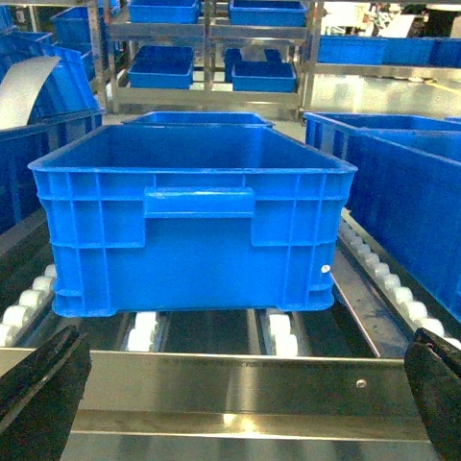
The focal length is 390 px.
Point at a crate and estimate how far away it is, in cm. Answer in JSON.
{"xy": [182, 218], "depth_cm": 37.4}
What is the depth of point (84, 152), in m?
0.524
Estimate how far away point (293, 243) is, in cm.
39.3
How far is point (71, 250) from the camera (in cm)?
38.0
